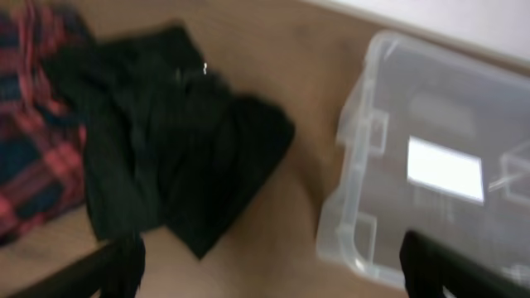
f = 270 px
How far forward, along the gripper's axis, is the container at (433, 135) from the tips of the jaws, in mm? ~323 millimetres
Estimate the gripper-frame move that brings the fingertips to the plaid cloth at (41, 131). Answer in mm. 264 millimetres to the left, then 46 millimetres down, then 217 millimetres forward
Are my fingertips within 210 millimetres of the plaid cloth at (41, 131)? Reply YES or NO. NO
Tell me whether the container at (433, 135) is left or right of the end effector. right
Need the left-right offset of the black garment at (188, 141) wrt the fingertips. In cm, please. 8.9 centimetres to the left
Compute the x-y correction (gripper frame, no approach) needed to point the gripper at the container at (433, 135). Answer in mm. 265 millimetres to the right, then 95 millimetres down
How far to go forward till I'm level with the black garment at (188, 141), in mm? ~206 millimetres
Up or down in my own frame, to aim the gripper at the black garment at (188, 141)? down
